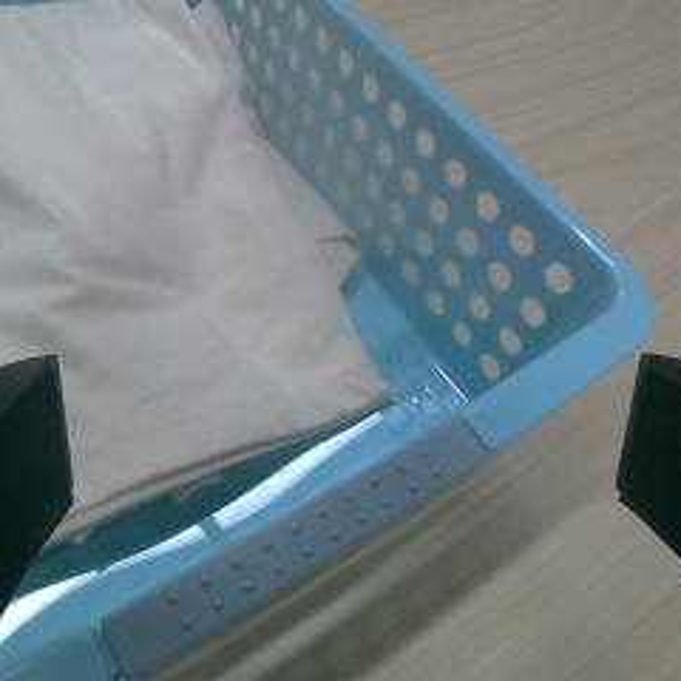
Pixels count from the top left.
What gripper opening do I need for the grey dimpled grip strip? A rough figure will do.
10mm

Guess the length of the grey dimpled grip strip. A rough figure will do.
78mm

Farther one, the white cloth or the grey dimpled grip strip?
the white cloth

